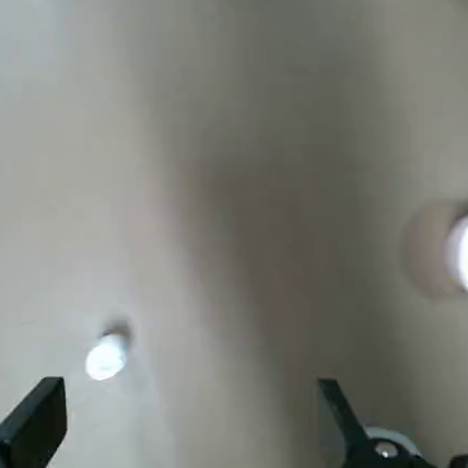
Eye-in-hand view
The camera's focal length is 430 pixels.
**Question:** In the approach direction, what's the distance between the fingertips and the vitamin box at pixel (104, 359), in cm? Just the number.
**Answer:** 26.1

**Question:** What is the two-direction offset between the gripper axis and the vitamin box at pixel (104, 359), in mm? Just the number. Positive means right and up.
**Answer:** (-110, -98)

